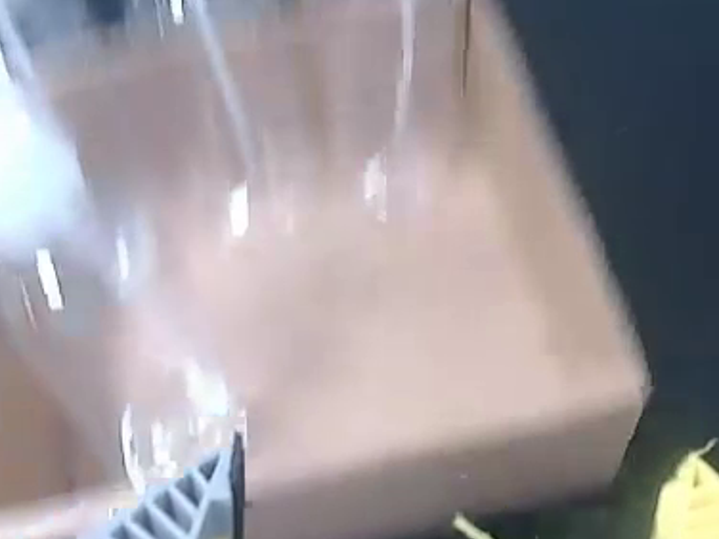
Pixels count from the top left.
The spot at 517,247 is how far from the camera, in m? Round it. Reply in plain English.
The camera is separated from the spot at 517,247 by 0.29 m.

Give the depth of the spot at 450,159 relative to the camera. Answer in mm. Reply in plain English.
The spot at 450,159 has a depth from the camera of 312 mm.

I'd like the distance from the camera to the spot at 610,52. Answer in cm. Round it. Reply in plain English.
The spot at 610,52 is at a depth of 33 cm.

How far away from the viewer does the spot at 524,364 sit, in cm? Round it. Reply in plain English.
The z-distance from the camera to the spot at 524,364 is 27 cm.

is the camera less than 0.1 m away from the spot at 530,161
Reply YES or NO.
NO

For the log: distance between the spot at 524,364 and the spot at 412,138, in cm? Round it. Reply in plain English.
Taking depth into account, the spot at 524,364 and the spot at 412,138 are 9 cm apart.

